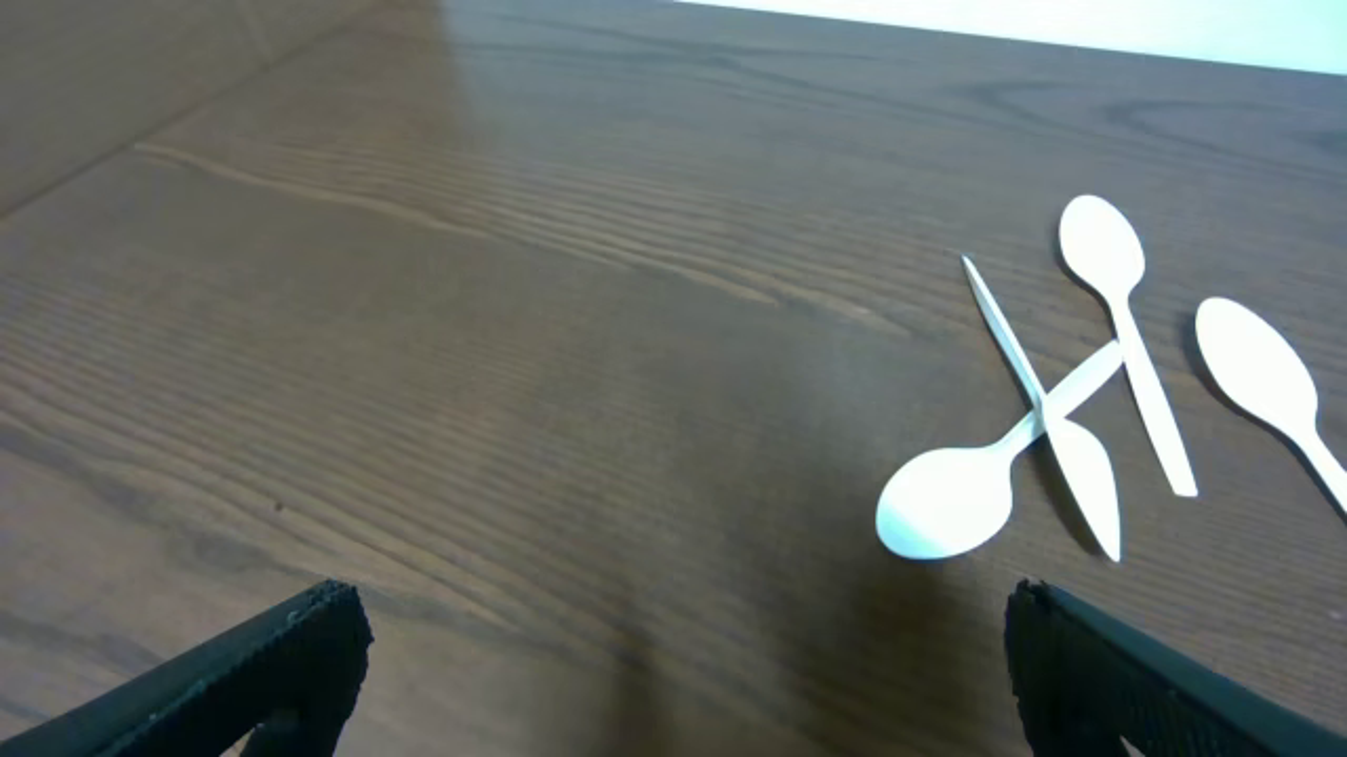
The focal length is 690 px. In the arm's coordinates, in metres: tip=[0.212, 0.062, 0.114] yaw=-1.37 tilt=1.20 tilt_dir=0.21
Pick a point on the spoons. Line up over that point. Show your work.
Spoons: at (950, 505)
Going straight down, the gripper lands: below the picture
Gap right in the picture ≈ 0.090 m
Gap up in the picture ≈ 0.088 m
Picture right, in the arm's axes = (cos(yaw), sin(yaw)) = (cos(-1.37), sin(-1.37)) = (0.199, -0.980)
Picture up, in the arm's axes = (-sin(yaw), cos(yaw)) = (0.980, 0.199)
Move = gap right * picture right + gap up * picture up = 0.090 * (0.199, -0.980) + 0.088 * (0.980, 0.199) = (0.104, -0.071) m
Goal = tip + move = (0.212, 0.062) + (0.104, -0.071) = (0.316, -0.009) m
Length of the move = sqrt(0.104^2 + (-0.071)^2) = 0.126 m
Lined up before moving (within 0.02 m)? 0.126 >= 0.02, so no
